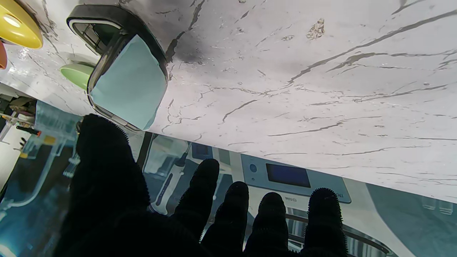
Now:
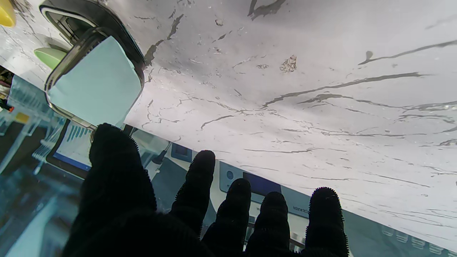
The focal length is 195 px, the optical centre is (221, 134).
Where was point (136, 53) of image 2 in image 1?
[158, 51]
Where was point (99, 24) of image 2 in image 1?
[124, 25]
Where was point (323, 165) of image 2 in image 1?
[355, 138]
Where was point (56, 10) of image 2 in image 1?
[83, 20]
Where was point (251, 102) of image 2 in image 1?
[276, 81]
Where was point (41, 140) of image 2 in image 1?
[69, 159]
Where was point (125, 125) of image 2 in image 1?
[145, 132]
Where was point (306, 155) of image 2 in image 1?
[336, 129]
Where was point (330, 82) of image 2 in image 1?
[362, 41]
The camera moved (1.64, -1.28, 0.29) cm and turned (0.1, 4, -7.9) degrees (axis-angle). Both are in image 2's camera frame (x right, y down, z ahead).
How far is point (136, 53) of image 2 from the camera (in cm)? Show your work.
Same point in image 1: (158, 51)
Lens distortion: small
Without the rotation = (158, 51) rotated by (-0.1, -4, 7.9) degrees = (155, 40)
Disparity in x = 155 - 136 = 19 px
Pixels from centre = 155 - 221 = -66 px
Depth = (focal length · move right - pixels from centre · move ahead) / disparity = (195 · 1.64 - (-66) · 0.29) / 19 = (319.8 - (-19.14)) / 19 = 338.94 / 19 = 17.8 cm
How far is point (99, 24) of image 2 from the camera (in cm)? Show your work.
Same point in image 1: (124, 25)
Lens distortion: small
Without the rotation = (124, 25) rotated by (-0.1, -4, 7.9) degrees = (123, 8)
Disparity in x = 123 - 99 = 24 px
Pixels from centre = 123 - 221 = -98 px
Depth = (focal length · move right - pixels from centre · move ahead) / disparity = (195 · 1.64 - (-98) · 0.29) / 24 = (319.8 - (-28.42)) / 24 = 348.22 / 24 = 14.5 cm
